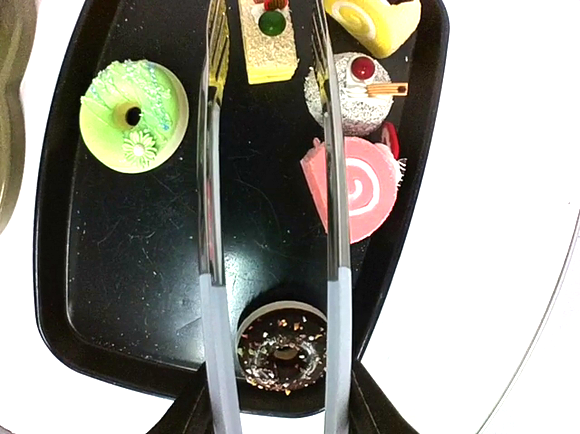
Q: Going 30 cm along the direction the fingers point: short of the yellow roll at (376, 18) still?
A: no
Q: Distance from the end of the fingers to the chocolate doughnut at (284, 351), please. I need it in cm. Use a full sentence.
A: Distance from the claw tips to the chocolate doughnut at (284, 351) is estimated at 10.3 cm.
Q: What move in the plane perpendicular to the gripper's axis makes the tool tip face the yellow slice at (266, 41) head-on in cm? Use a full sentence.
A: The sideways and vertical offset from the gripper's axis to the yellow slice at (266, 41) is 0.8 cm to the left and 10.7 cm up.
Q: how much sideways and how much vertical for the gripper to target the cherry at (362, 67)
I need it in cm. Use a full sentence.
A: Lining the jaws up with the cherry at (362, 67) requires a translation of 4.5 cm to the right and 9.4 cm up.
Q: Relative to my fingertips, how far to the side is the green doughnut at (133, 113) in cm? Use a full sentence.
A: Measured sideways from the fingers, the position of the green doughnut at (133, 113) is 9.1 cm to the left.
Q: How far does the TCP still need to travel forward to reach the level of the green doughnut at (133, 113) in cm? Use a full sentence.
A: Counting only the direction the gripper points, the green doughnut at (133, 113) is ahead of the jaw tips by 12.3 cm.
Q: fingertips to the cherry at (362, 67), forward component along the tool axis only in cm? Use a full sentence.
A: The forward distance from the fingertips along the gripper's pointing direction to the cherry at (362, 67) is 11.3 cm.
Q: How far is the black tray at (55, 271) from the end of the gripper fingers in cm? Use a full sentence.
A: Right now, the black tray at (55, 271) is 18.7 cm from the gripper tips.
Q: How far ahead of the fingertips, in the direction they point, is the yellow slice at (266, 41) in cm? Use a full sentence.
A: The forward offset of the yellow slice at (266, 41) from the gripper's fingertips along the approach axis is 11.7 cm.
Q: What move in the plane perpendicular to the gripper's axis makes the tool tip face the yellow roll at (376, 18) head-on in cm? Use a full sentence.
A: Pointing the fingers straight at the yellow roll at (376, 18) calls for a shift of 5.5 cm to the right and 12.5 cm up.
